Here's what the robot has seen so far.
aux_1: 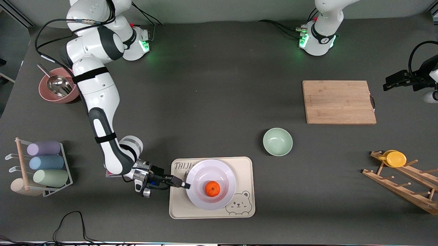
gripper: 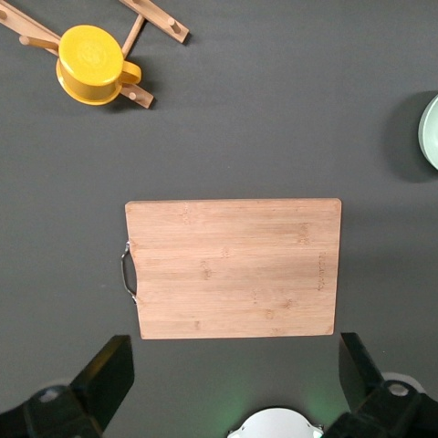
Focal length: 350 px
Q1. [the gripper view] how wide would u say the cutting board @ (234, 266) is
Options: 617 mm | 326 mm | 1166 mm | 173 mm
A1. 326 mm

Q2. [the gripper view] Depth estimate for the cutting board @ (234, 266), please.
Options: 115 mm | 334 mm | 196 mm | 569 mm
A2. 569 mm

